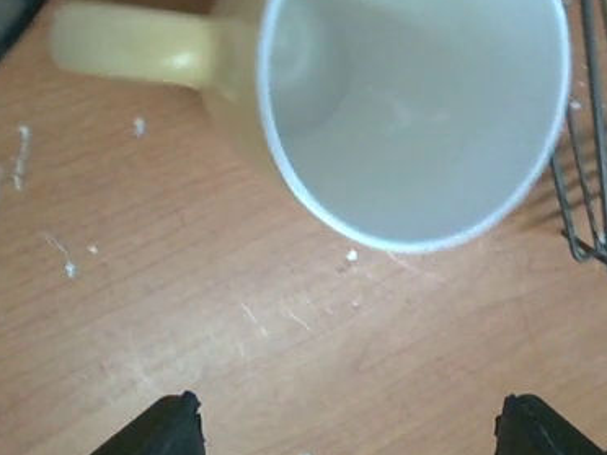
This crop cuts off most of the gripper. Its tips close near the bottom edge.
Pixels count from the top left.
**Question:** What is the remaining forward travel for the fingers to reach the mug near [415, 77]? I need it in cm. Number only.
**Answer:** 12.5

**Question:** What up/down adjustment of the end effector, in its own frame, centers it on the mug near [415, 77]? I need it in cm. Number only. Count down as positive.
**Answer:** -2.3

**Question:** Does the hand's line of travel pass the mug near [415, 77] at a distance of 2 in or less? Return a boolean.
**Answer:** true

